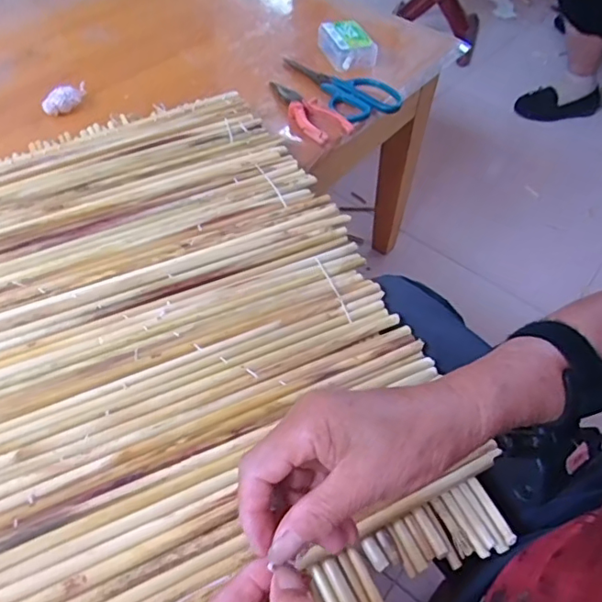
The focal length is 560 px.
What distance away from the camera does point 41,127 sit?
0.645m

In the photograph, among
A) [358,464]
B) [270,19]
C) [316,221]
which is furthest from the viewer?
[270,19]

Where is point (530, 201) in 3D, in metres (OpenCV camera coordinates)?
(0.498, -0.216, 1.212)

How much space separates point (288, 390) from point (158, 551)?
0.488ft

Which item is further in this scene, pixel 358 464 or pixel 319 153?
pixel 319 153

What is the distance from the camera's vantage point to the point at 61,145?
0.598 metres

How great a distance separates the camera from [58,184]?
552 mm

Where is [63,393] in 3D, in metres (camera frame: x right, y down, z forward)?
(-0.177, 0.069, 0.418)

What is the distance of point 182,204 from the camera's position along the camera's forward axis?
553 mm

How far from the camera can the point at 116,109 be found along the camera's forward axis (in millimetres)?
677

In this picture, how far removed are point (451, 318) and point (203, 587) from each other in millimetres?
309

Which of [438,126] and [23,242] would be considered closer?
[23,242]

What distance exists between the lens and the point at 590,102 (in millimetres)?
1306

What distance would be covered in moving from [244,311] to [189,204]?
0.141m

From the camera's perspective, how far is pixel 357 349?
1.567ft

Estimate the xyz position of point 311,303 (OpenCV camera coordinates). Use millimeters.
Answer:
(9, 2, 497)

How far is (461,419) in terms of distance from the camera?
270mm

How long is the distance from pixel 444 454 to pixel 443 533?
0.579 ft

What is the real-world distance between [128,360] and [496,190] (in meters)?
1.000

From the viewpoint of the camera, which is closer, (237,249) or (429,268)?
(237,249)

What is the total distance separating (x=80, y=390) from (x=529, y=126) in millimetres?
1233

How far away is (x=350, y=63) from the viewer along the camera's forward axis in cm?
74.1

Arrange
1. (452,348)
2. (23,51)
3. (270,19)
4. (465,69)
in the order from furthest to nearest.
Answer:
(465,69) → (270,19) → (23,51) → (452,348)
